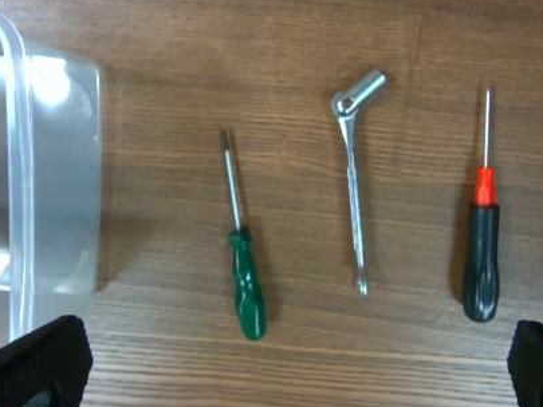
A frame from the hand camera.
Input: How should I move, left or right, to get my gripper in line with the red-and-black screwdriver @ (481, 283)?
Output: Going by the photo, right.
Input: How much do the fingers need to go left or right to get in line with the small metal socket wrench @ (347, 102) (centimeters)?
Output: Probably 2.8 centimeters right.
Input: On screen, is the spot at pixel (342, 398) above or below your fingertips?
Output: In the image, the spot at pixel (342, 398) is below the fingertips.
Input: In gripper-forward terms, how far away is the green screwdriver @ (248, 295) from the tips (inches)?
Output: The green screwdriver @ (248, 295): 5.9 inches.
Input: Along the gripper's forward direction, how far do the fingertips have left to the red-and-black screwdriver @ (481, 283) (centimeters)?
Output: About 14.8 centimeters.
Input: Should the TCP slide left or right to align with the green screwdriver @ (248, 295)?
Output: The answer is left.
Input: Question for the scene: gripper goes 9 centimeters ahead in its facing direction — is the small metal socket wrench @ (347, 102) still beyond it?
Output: yes
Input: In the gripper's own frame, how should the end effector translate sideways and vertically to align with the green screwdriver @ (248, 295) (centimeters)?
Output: To center the green screwdriver @ (248, 295) on the tool axis, the gripper moves 3.4 centimeters left and 11.1 centimeters down.
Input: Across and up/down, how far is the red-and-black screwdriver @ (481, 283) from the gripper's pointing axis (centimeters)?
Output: Move the gripper 11.2 centimeters right and 9.9 centimeters down.
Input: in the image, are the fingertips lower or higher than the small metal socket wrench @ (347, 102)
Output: The fingertips are lower in the image.
